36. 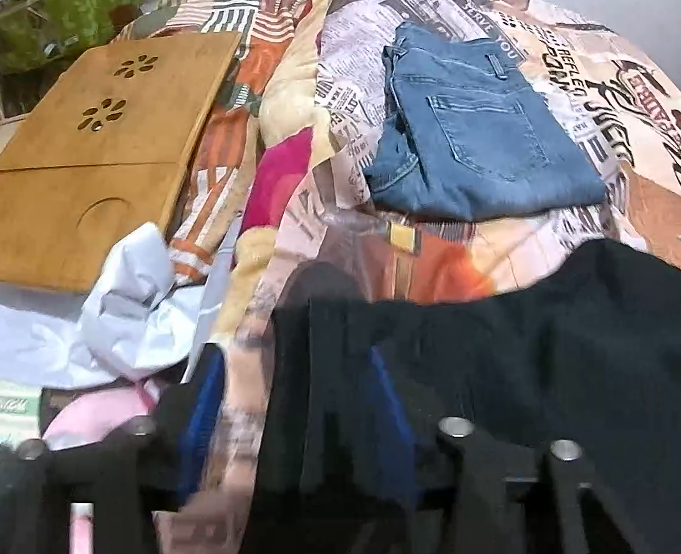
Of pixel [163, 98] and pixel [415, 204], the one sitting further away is pixel [163, 98].
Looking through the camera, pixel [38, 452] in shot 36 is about 6 cm away.
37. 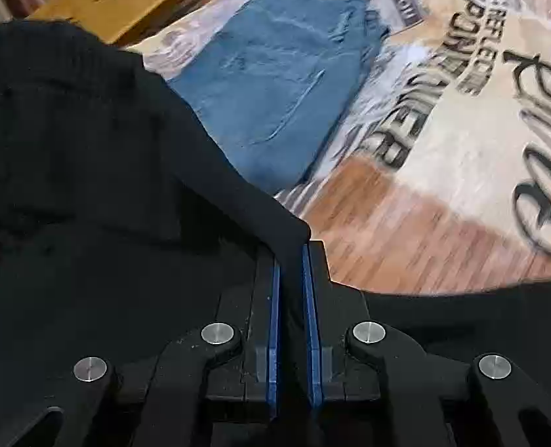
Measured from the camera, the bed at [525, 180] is 26 cm away.
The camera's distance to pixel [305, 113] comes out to 36 cm.
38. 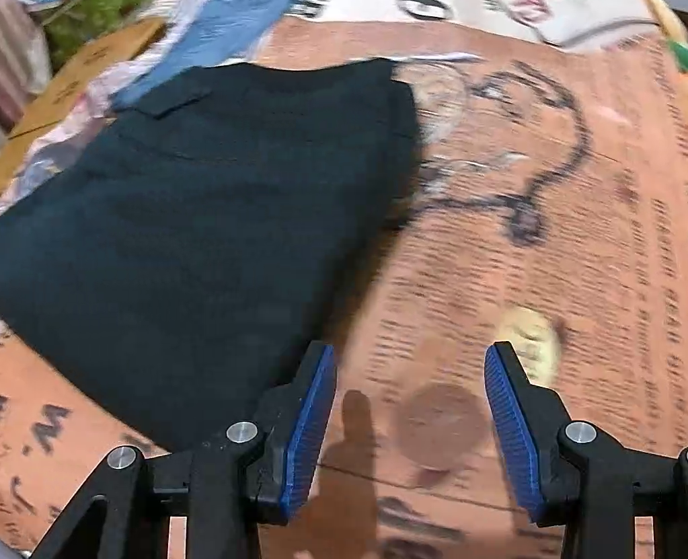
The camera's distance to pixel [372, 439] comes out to 14 cm.
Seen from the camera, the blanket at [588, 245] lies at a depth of 20 cm.
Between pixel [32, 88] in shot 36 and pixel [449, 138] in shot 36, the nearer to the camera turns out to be pixel [449, 138] in shot 36.
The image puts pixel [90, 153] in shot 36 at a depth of 38 cm.
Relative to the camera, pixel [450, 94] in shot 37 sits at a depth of 30 cm.
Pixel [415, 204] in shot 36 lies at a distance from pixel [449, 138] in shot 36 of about 10 cm.
